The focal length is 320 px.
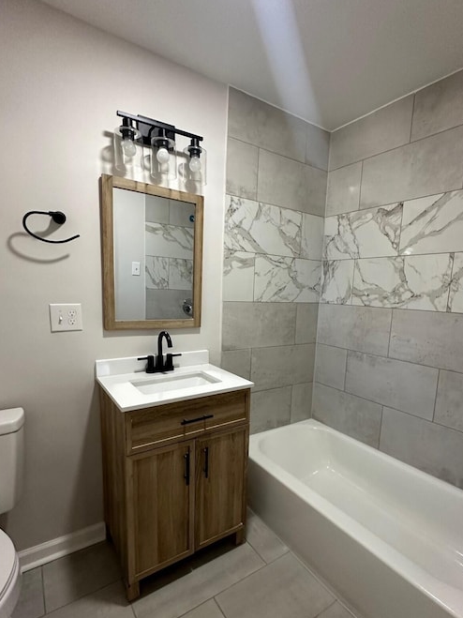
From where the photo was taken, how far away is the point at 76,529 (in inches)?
64.8

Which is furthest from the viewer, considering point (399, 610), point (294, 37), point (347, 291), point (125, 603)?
point (347, 291)

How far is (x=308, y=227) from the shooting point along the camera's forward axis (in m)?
2.30

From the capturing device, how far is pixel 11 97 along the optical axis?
1.45 meters

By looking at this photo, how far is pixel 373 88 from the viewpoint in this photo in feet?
6.05

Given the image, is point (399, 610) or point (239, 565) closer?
point (399, 610)

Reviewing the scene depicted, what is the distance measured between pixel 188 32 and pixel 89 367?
5.35 feet

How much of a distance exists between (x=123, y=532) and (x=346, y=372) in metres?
1.62

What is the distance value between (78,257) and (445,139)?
6.40 feet

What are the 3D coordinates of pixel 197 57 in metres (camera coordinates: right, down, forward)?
(-0.16, -1.24, 1.74)

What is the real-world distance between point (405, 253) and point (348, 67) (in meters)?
1.00

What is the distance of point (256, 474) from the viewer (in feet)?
6.08

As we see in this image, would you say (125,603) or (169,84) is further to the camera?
(169,84)

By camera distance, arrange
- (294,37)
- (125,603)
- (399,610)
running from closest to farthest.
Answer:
(399,610)
(125,603)
(294,37)

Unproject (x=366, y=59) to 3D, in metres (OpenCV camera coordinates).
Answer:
(0.67, -1.21, 1.64)

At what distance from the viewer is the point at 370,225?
204 centimetres

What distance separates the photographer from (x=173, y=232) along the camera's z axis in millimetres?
1813

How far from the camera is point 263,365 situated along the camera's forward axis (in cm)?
218

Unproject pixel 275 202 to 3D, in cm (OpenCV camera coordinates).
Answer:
(29, -68, 214)

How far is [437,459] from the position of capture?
1645 mm

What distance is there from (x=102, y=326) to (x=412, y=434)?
1.84m

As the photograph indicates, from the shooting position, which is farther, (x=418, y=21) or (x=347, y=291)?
(x=347, y=291)

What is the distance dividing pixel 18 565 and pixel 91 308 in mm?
1047
